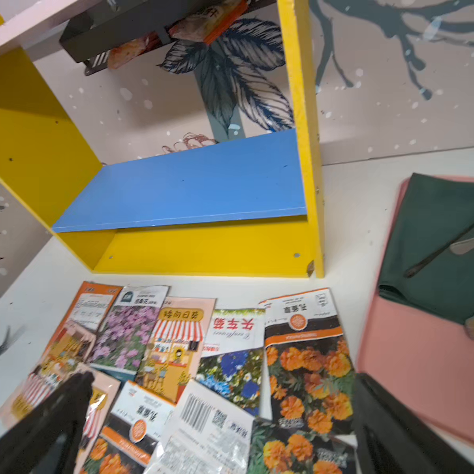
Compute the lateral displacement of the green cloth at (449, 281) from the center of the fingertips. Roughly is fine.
right 12 in
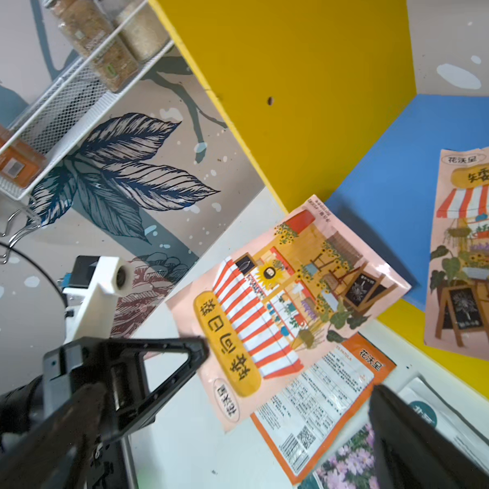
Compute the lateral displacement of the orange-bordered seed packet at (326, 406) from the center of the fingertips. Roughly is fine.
right 4 in
